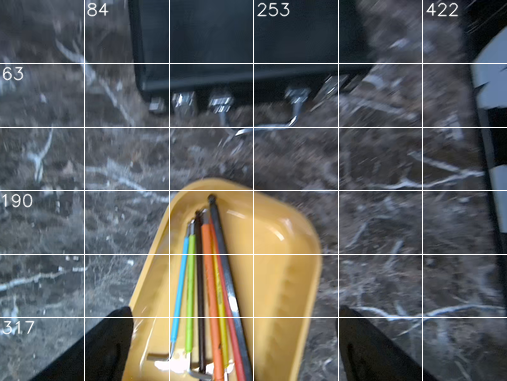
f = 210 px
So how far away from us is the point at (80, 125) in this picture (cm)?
The camera is 26.1 centimetres from the point at (80, 125).

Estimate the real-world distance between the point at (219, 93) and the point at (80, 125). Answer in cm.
About 19.1 centimetres.

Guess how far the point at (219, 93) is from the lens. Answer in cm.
Close to 25.2 centimetres.

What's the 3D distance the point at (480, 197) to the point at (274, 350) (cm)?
I'd say 34.5 centimetres.

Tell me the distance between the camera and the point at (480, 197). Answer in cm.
It's 33.3 centimetres away.

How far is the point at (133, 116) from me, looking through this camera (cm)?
About 27.4 centimetres.

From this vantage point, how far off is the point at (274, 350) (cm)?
It's about 23.3 centimetres away.

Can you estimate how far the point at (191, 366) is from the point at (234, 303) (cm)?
roughly 8.6 centimetres

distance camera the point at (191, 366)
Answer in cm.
Depth: 23.1 centimetres.

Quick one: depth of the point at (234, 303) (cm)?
22.7 centimetres.

